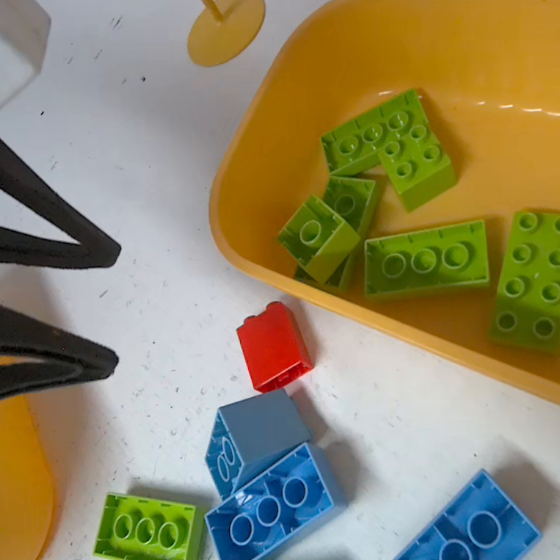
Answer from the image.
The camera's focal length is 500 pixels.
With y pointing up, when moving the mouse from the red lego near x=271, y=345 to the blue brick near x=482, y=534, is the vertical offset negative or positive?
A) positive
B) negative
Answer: B
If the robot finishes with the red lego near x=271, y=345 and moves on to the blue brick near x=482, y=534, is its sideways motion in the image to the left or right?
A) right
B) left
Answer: A
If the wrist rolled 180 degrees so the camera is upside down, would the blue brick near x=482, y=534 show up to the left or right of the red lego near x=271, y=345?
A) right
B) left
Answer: B
